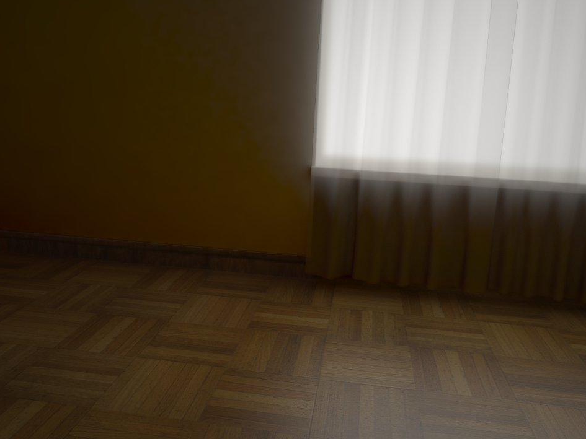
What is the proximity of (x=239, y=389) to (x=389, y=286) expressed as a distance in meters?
0.99

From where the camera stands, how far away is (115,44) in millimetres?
2242

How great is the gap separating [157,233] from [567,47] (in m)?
1.78

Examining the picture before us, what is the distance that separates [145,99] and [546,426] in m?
1.82

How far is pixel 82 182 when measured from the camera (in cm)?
240

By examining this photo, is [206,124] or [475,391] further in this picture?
[206,124]

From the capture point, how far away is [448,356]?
1.71m

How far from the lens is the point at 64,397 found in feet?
4.58

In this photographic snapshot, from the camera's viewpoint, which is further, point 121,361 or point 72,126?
point 72,126

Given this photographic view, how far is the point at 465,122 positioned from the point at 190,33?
3.79 ft

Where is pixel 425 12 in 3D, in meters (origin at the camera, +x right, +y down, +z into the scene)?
(0.49, -0.76, 1.95)

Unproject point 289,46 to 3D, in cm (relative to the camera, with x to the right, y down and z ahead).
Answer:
(-1, -70, 215)

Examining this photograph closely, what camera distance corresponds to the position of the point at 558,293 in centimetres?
210

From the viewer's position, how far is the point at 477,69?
6.61 ft

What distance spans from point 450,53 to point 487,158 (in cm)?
41

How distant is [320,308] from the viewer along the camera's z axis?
2.03m

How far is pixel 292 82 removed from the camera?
2178 millimetres

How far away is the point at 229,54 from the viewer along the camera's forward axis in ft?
7.17

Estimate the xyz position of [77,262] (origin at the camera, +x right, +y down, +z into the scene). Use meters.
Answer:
(-0.94, 0.18, 2.41)

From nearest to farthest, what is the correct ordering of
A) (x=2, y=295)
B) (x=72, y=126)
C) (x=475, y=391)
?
(x=475, y=391), (x=2, y=295), (x=72, y=126)

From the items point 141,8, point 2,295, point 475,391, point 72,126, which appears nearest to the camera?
point 475,391

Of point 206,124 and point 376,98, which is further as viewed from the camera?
point 206,124

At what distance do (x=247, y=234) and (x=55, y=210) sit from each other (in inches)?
34.5
